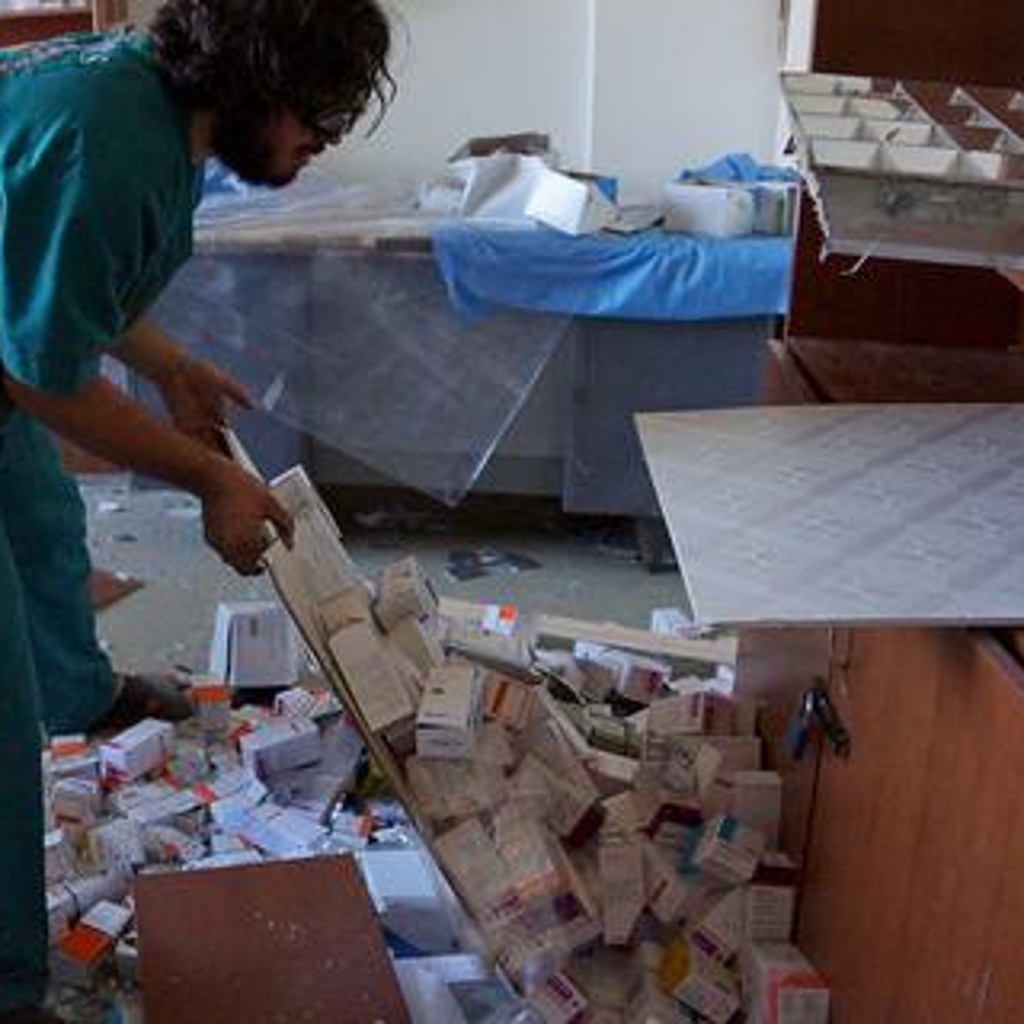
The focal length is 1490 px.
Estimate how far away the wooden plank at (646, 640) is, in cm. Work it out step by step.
Edges: (532, 627), (736, 653)
Physical size ≈ 39.6 cm
Apparent size = √((736 - 532)² + (653 - 627)²) = 206 px
Depth = focal length · physical size / apparent size = 1490 · 39.6 / 206 = 286.4 cm
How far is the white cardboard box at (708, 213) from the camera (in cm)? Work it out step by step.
Edges: (661, 207), (755, 213)
Physical size ≈ 20.8 cm
Apparent size = √((755 - 661)² + (213 - 207)²) = 94 px
Depth = focal length · physical size / apparent size = 1490 · 20.8 / 94 = 329.7 cm
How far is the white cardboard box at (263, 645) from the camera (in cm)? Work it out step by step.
Edges: (209, 647), (302, 647)
Physical size ≈ 16.3 cm
Apparent size = 302 - 209 = 93 px
Depth = focal length · physical size / apparent size = 1490 · 16.3 / 93 = 261.2 cm
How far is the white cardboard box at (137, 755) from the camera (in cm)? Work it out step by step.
Edges: (101, 766), (176, 734)
Physical size ≈ 13.0 cm
Apparent size = √((176 - 101)² + (766 - 734)²) = 82 px
Depth = focal length · physical size / apparent size = 1490 · 13.0 / 82 = 236.2 cm
